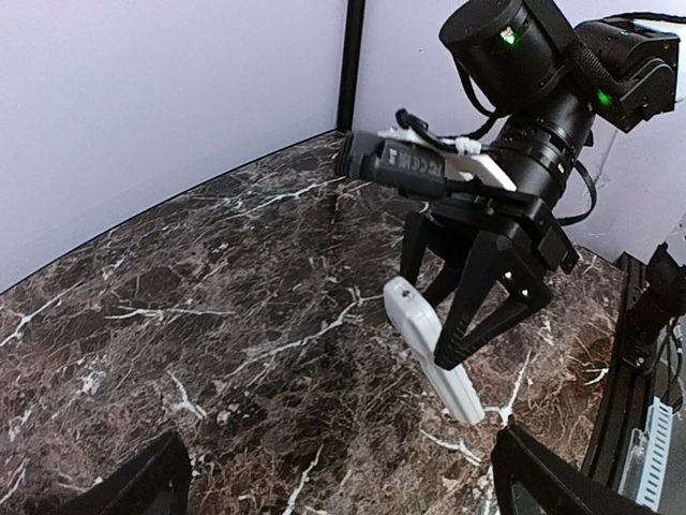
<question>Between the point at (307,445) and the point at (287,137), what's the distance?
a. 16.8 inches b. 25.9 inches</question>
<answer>b</answer>
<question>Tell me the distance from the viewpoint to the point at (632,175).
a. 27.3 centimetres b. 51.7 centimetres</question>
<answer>b</answer>
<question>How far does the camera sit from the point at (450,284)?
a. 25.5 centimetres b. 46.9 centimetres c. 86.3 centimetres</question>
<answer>a</answer>
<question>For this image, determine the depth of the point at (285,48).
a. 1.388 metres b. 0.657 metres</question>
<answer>b</answer>
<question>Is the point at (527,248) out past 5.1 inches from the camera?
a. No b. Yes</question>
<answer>b</answer>
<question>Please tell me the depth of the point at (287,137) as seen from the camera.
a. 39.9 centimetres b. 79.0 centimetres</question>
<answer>b</answer>
